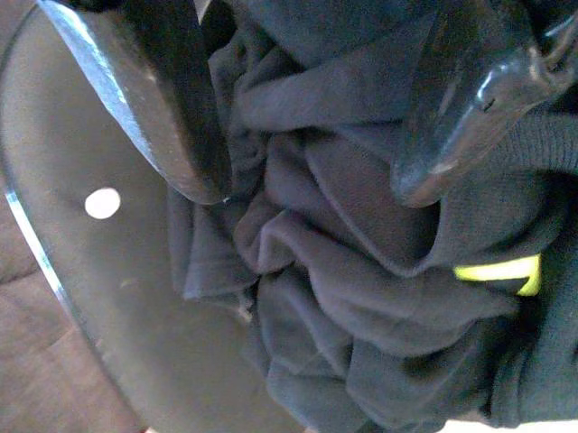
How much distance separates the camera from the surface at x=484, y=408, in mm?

158 millimeters

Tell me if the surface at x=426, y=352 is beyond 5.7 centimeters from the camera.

Yes

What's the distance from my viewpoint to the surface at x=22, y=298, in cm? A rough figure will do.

50 centimeters

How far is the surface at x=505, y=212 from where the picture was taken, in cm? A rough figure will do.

10 centimeters

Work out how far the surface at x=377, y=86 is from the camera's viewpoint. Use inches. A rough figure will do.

4 inches

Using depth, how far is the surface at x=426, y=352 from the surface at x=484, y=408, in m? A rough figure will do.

0.05 meters

